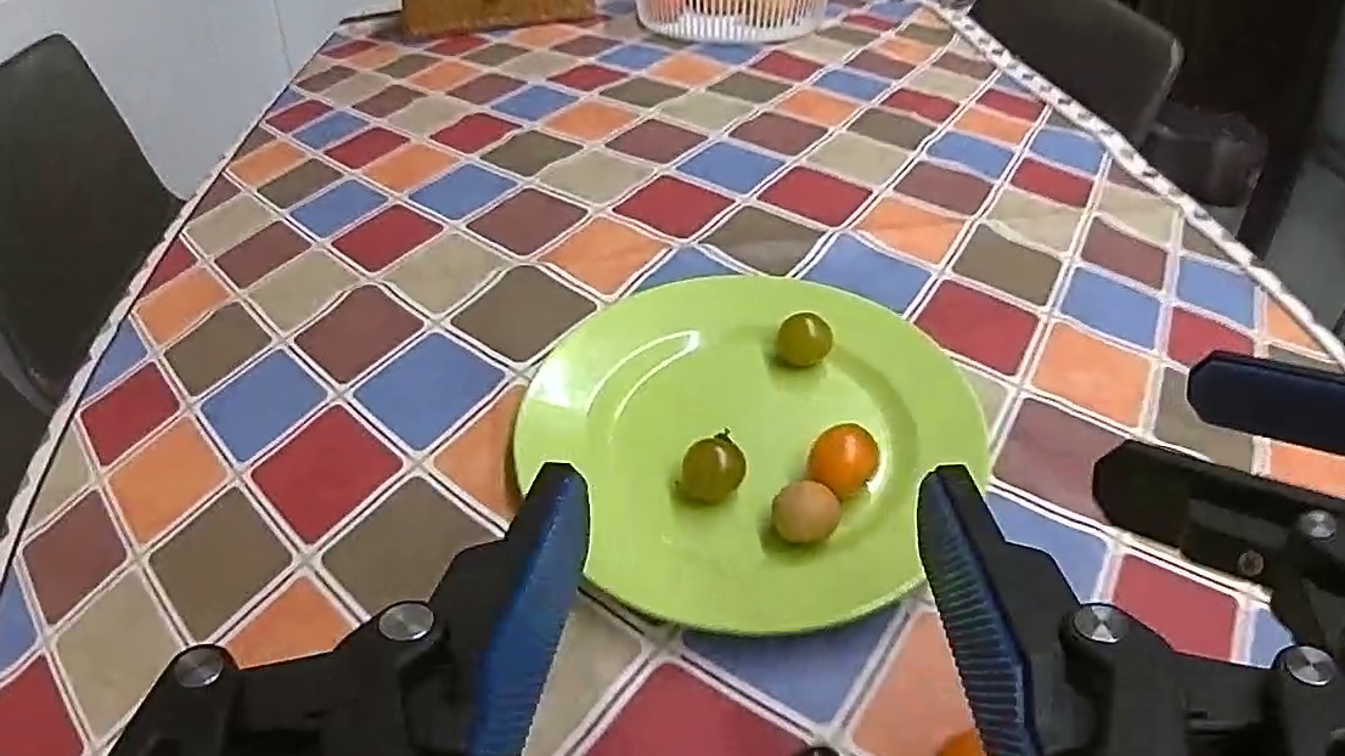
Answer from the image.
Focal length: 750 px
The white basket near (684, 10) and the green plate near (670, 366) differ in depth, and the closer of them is the green plate.
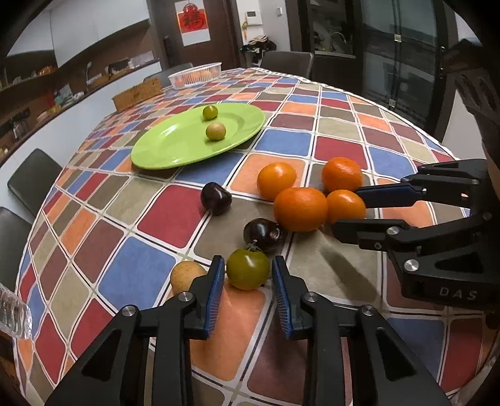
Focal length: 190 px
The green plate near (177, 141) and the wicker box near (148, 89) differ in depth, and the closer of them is the green plate.
